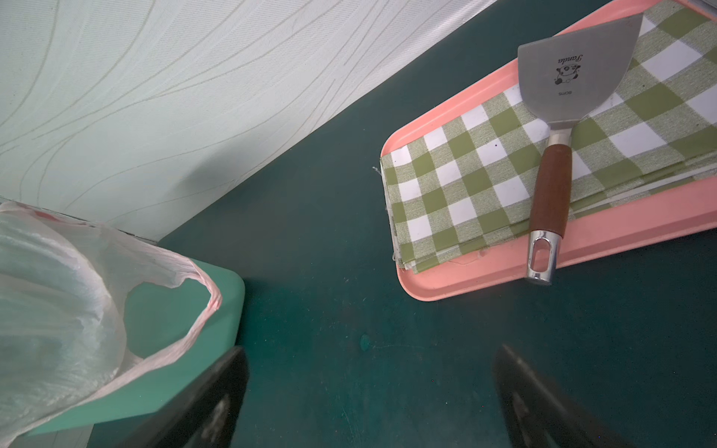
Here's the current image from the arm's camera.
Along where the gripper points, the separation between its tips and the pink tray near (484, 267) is 13 centimeters.
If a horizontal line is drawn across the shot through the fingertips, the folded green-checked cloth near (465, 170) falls above it.
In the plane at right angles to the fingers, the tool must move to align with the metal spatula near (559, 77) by 18 centimeters right and 9 centimeters up.
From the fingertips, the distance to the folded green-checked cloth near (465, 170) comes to 23 centimeters.
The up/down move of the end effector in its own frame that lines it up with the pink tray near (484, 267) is 5 centimeters down.
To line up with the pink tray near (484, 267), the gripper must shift right.
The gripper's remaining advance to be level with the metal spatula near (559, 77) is 21 centimeters.
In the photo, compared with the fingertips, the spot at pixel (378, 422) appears lower.
